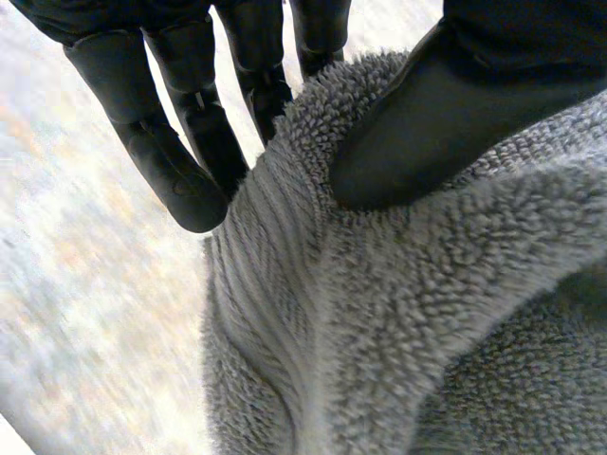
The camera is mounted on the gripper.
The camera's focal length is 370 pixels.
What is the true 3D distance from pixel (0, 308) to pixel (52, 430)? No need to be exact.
I get 17 centimetres.
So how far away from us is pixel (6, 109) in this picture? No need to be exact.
Somewhere near 49 centimetres.
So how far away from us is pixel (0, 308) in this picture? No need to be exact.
Estimated at 48 centimetres.
